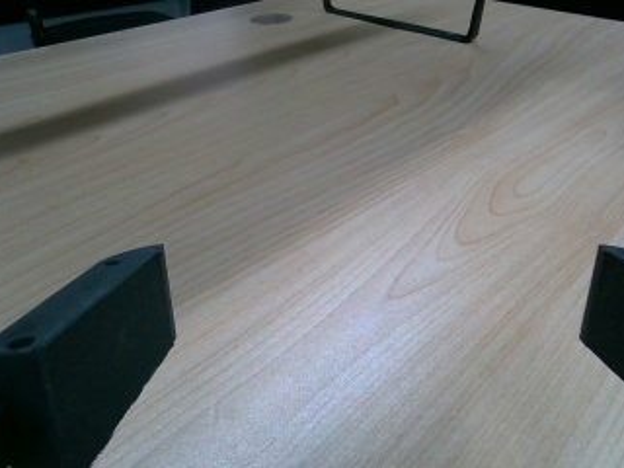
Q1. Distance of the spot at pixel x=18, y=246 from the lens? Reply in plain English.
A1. The camera depth at the spot at pixel x=18, y=246 is 27.5 centimetres.

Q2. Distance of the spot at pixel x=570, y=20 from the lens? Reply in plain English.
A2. The camera depth at the spot at pixel x=570, y=20 is 61.9 centimetres.

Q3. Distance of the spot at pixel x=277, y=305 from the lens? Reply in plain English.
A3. The camera depth at the spot at pixel x=277, y=305 is 22.8 centimetres.

